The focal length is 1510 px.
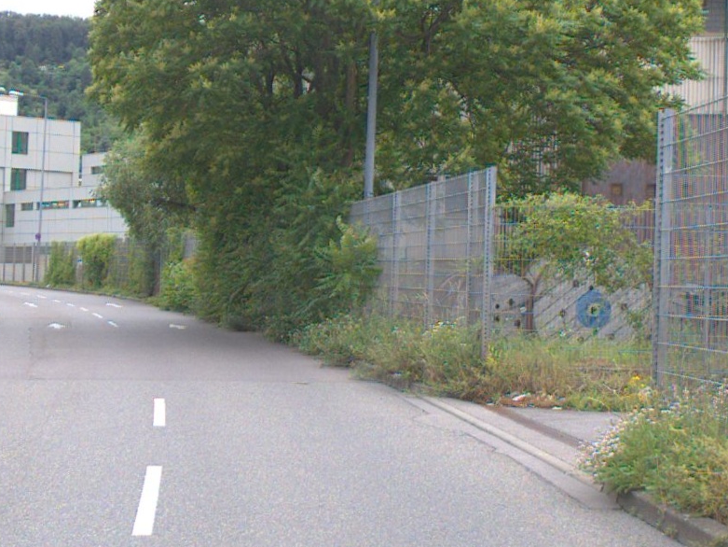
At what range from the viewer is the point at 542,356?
1799 centimetres

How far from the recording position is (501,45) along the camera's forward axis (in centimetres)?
2639

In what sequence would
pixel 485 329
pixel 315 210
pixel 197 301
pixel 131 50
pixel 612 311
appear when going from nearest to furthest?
pixel 485 329, pixel 612 311, pixel 315 210, pixel 131 50, pixel 197 301

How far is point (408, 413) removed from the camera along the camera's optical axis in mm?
16846

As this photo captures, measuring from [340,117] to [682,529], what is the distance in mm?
24265

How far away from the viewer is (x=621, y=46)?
98.6 feet

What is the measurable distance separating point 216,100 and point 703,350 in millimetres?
18629

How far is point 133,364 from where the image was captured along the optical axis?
24.5 meters

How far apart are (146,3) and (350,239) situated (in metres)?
9.24

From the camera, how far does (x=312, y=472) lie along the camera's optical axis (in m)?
11.8

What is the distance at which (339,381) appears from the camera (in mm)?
21664

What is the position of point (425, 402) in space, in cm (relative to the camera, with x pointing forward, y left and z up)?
(1811, -74, -148)

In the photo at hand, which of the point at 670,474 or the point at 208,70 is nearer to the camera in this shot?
the point at 670,474

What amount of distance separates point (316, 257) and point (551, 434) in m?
13.5

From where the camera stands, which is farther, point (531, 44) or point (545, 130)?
point (545, 130)

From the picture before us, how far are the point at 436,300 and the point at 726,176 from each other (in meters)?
11.1

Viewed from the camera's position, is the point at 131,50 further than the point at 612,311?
Yes

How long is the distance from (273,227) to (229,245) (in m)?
7.40

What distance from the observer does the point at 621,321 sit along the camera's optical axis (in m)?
21.4

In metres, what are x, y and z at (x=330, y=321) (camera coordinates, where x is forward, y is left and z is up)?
(27.36, 0.61, -0.83)

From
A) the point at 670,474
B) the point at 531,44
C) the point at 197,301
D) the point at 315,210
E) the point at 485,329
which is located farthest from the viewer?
the point at 197,301

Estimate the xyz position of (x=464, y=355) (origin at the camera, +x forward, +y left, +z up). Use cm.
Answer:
(1835, -122, -95)

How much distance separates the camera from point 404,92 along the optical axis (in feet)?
92.3
